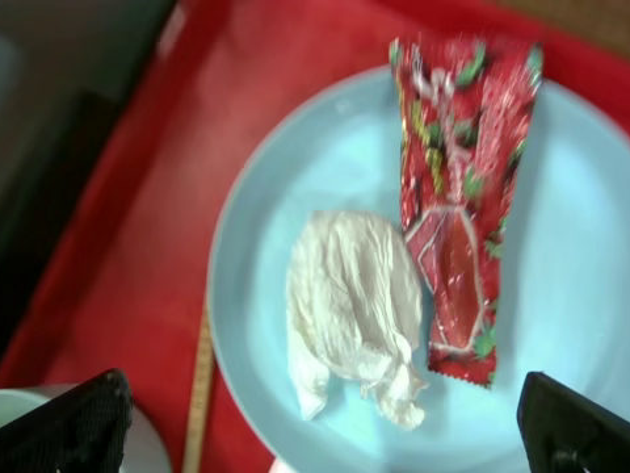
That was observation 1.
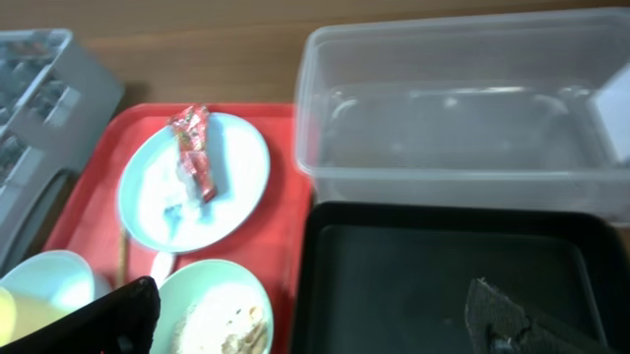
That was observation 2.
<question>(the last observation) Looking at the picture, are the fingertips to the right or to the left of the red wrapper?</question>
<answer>Right</answer>
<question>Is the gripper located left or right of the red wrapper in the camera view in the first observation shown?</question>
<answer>Left</answer>
